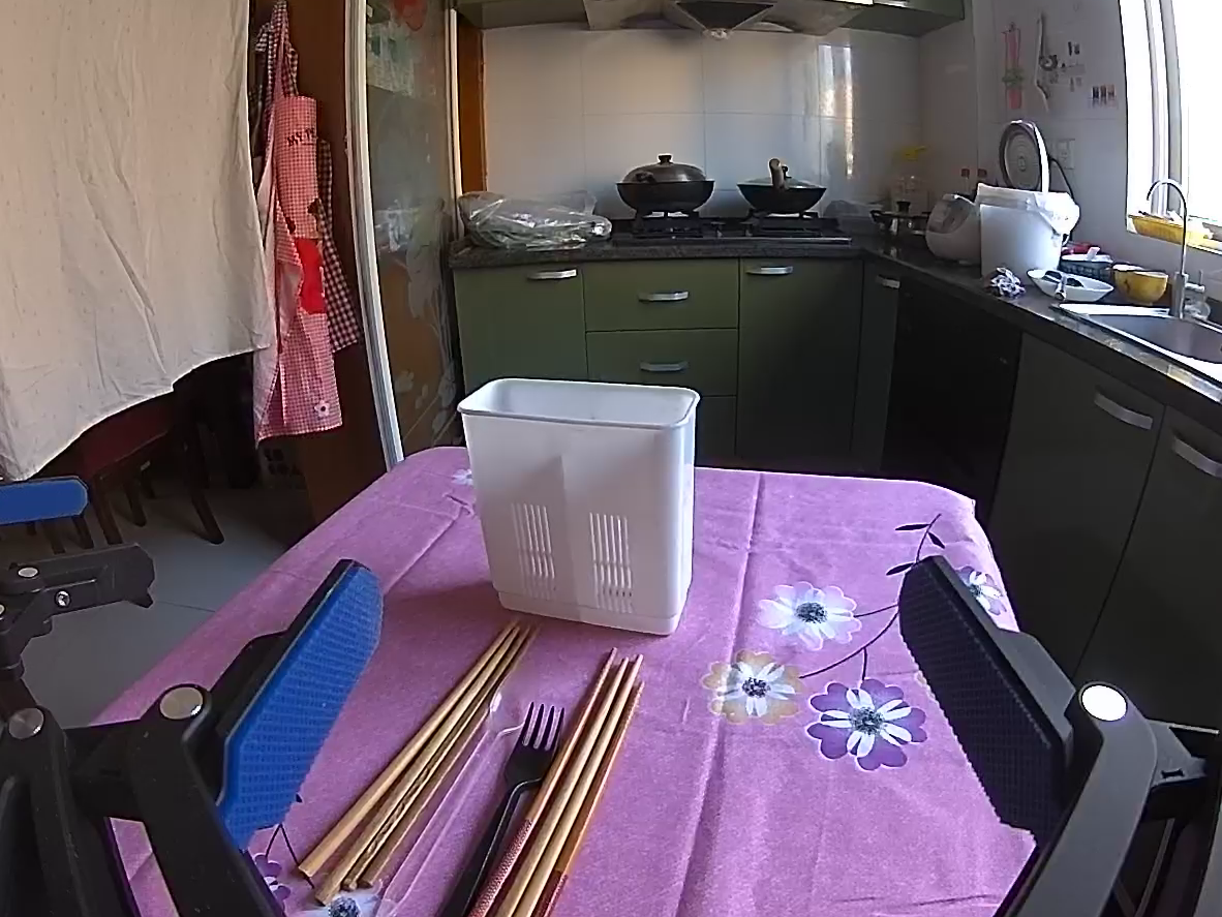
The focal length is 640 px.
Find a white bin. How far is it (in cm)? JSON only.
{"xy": [582, 475], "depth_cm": 37.6}
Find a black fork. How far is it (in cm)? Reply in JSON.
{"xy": [542, 726], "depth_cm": 33.4}
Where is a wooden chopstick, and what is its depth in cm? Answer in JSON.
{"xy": [587, 811], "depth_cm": 27.3}
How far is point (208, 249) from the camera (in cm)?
114.5
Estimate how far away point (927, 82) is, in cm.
210.6
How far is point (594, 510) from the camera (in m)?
0.383
